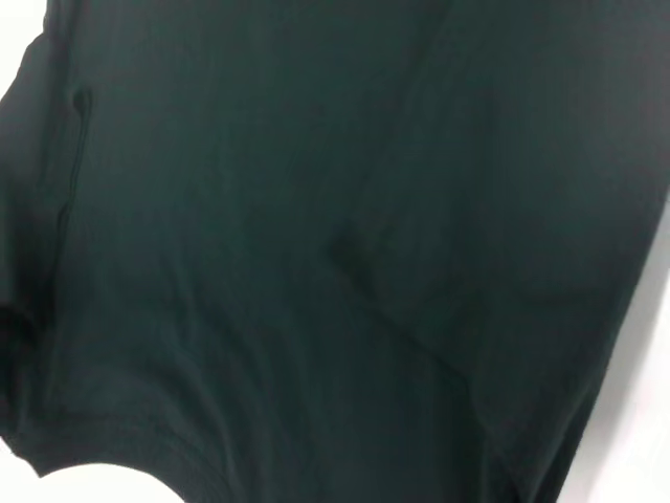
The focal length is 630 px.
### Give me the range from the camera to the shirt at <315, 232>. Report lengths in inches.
From where the picture was taken, the shirt at <315, 232> is about 12.7 inches away.

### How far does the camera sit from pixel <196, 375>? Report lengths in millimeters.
The depth of pixel <196, 375> is 366 millimeters.

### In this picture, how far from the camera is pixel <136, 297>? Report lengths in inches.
Seen from the camera, pixel <136, 297> lies at a depth of 15.9 inches.

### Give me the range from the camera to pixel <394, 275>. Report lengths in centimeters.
Along the camera's viewing axis, pixel <394, 275> is 29.9 centimeters out.

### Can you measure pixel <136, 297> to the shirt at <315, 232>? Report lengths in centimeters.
The vector from pixel <136, 297> to the shirt at <315, 232> has a length of 14.8 centimeters.

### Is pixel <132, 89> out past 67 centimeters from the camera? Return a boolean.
False

